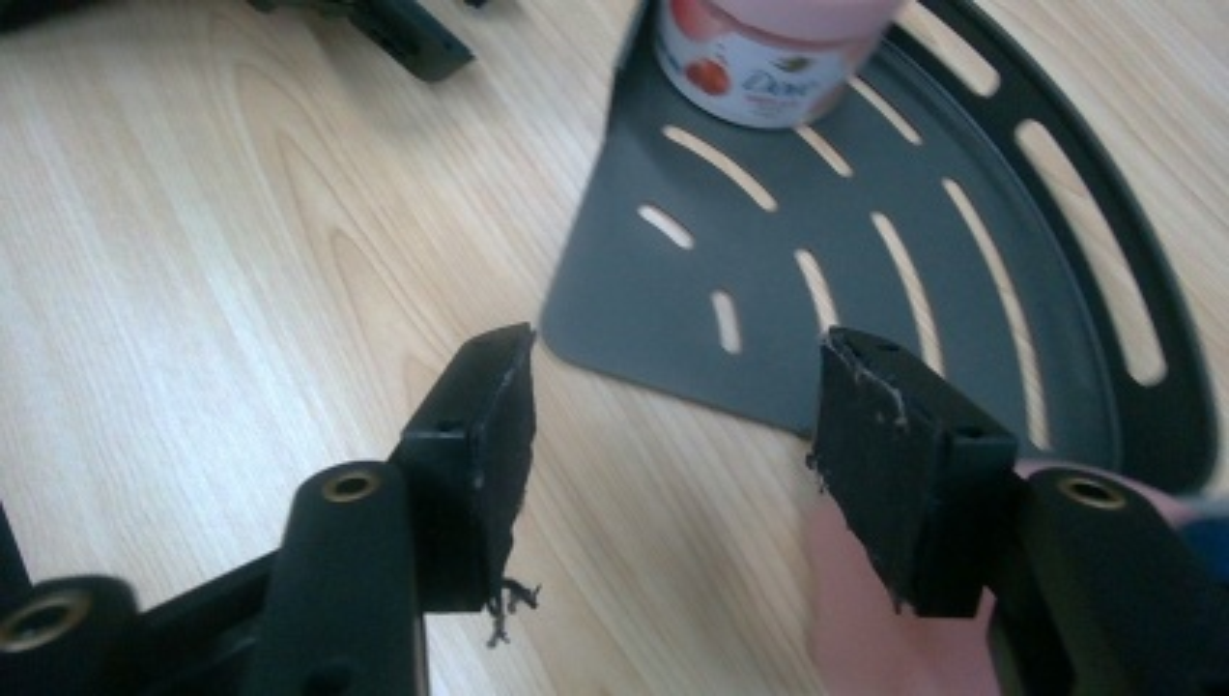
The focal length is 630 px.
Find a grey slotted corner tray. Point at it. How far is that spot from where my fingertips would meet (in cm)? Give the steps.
Where the fingertips would meet: at (663, 383), depth: about 11.2 cm
Grey slotted corner tray: at (630, 314), depth: about 23.3 cm
Ahead = object depth - fingertip depth = 23.3 - 11.2 = 12.1 cm
Right of the fingertips: about -0.3 cm
Down from the fingertips: about -1.8 cm
Straight-line distance = sqrt(ahead^2 + right^2 + down^2) = sqrt(12.1^2 + (-0.3)^2 + (-1.8)^2) = 12.2 cm
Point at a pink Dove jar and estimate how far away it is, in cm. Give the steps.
Position in the image: (760, 59)
Edge pixels: (662, 63), (859, 63)
Apparent size = 859 - 662 = 197 px
Real size: about 7.7 cm
Depth = focal length * real size / apparent size = 630 * 7.7 / 197 = 24.6 cm
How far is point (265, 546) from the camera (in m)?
0.197
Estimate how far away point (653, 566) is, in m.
0.207
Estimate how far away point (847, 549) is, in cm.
20.9
